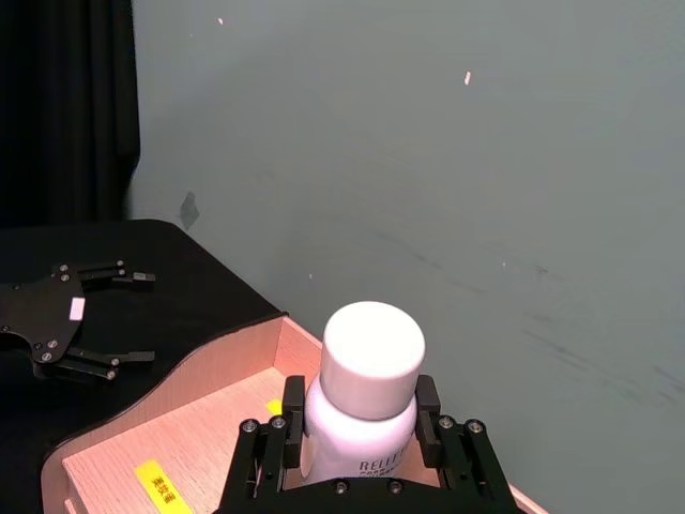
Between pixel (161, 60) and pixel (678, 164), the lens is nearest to pixel (678, 164).
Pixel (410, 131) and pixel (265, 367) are 279 mm apart.
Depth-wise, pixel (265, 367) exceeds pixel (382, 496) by 278 mm.
